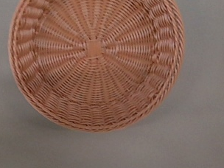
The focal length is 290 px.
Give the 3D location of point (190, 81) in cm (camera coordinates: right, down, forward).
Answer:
(14.8, -0.4, 57.3)

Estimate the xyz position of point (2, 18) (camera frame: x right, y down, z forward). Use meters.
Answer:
(-0.199, -0.119, 0.506)

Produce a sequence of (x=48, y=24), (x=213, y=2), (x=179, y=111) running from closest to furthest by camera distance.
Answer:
(x=48, y=24), (x=213, y=2), (x=179, y=111)

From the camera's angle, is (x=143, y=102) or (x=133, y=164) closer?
(x=143, y=102)

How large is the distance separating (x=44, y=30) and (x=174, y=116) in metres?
0.303

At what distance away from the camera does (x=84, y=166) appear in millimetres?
595

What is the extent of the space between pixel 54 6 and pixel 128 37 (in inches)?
5.61

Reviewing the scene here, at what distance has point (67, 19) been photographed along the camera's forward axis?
0.509m

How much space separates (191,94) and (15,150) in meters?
0.375

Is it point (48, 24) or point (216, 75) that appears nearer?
point (48, 24)

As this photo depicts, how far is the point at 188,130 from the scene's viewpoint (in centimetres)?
59.9

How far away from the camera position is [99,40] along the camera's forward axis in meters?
0.523

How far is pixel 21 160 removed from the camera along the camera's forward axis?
577 millimetres

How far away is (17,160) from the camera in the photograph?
57.7 cm

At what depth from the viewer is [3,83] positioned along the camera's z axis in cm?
53.4

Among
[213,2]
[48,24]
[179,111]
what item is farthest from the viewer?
[179,111]

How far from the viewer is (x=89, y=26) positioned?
1.691 feet

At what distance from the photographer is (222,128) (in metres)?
0.604

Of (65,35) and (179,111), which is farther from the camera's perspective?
(179,111)

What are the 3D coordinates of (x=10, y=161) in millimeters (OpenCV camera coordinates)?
(-216, 165, 575)

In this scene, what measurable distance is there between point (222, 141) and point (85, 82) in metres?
0.310

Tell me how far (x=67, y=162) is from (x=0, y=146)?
144 mm

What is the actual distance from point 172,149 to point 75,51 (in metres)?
0.284
